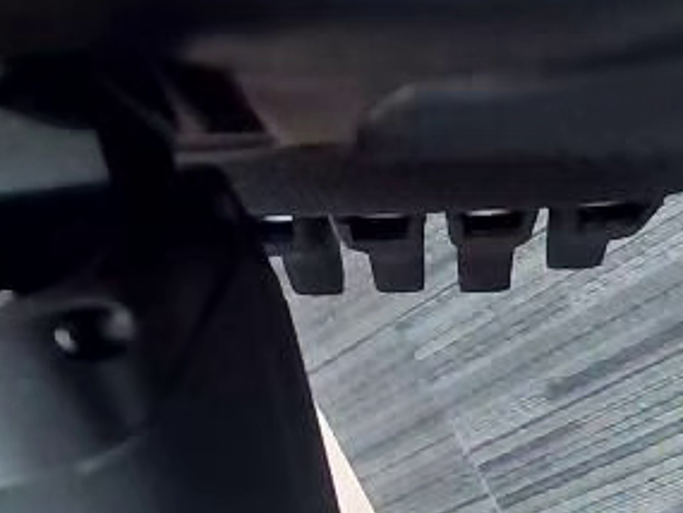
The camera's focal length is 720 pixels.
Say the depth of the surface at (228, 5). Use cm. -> 4.7 centimetres.
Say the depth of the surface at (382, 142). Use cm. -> 6.4 centimetres.
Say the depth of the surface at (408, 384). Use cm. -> 64.7 centimetres.
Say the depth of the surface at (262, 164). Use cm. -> 6.8 centimetres.
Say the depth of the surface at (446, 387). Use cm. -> 63.0 centimetres.
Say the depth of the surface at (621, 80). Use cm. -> 5.4 centimetres.
